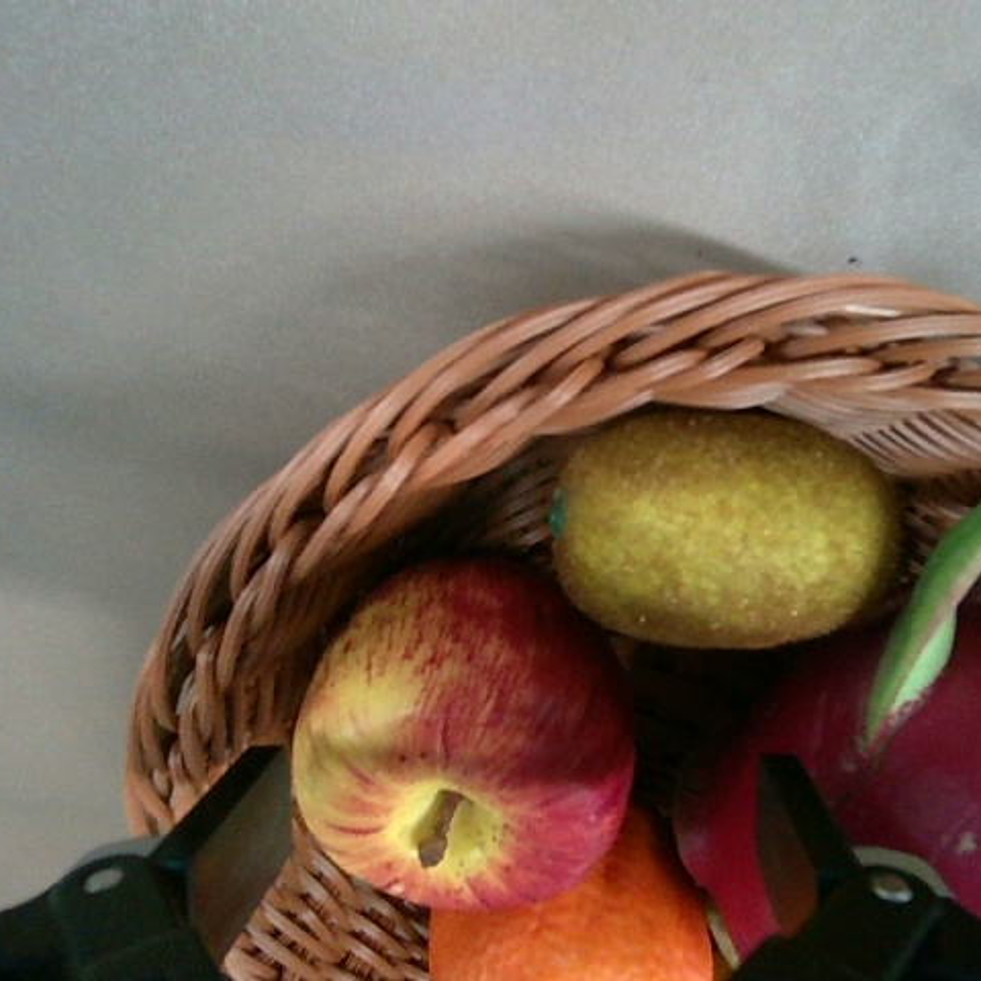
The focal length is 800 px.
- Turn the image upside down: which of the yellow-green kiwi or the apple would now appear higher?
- the apple
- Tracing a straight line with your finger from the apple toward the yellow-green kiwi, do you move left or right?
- right
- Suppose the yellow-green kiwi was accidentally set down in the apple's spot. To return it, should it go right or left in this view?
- right
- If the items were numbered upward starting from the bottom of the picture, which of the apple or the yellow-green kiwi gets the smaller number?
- the apple
